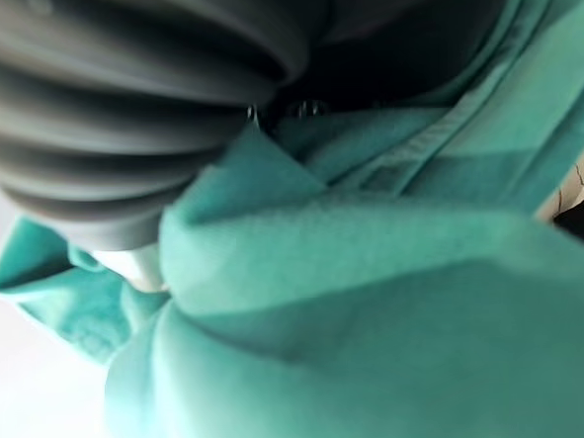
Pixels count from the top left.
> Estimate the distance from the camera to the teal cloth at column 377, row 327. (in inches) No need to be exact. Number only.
2
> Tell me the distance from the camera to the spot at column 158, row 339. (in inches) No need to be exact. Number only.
3
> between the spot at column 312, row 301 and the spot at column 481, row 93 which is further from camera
spot at column 481, row 93
